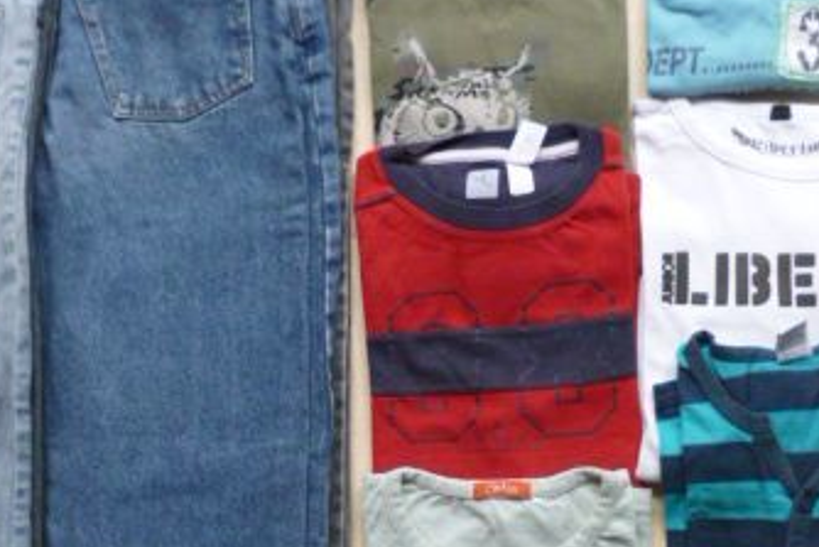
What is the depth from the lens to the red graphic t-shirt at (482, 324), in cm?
85.2
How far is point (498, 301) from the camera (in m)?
0.837
